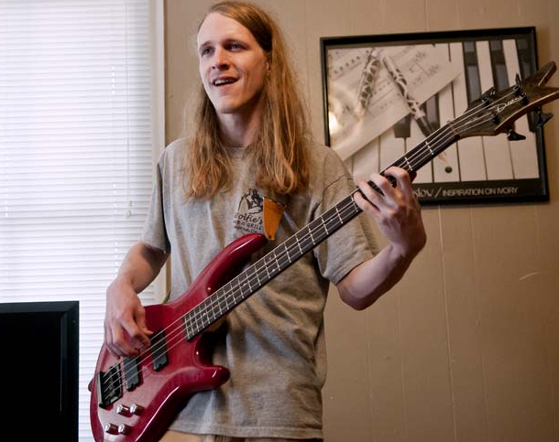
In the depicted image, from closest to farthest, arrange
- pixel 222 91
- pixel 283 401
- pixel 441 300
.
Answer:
pixel 283 401
pixel 222 91
pixel 441 300

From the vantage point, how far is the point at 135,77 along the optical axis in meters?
2.11

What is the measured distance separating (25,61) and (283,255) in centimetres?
152

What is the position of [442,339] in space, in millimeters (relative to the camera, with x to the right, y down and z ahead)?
(525, 382, 1880)

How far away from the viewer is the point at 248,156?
1.30 meters

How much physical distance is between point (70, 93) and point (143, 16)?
39cm

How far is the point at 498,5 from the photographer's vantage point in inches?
79.7

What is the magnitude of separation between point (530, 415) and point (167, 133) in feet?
4.96

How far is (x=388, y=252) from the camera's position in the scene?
1105 mm

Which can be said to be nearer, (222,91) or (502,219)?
(222,91)

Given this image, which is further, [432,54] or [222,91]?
[432,54]

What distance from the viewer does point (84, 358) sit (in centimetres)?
198

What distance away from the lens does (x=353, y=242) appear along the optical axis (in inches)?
47.4

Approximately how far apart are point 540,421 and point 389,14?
144cm

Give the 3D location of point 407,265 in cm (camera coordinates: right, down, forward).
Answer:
(24, 9, 110)

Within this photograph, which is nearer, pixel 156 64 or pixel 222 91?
pixel 222 91

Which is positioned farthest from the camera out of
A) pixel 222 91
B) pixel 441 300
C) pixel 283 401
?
pixel 441 300

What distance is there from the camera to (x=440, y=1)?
204 cm

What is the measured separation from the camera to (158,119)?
204 cm

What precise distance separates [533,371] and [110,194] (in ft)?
5.05

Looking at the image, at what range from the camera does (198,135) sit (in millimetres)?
1391

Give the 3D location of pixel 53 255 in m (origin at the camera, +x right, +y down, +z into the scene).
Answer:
(-0.80, 0.12, 2.05)

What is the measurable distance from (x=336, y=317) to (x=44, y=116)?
127 centimetres
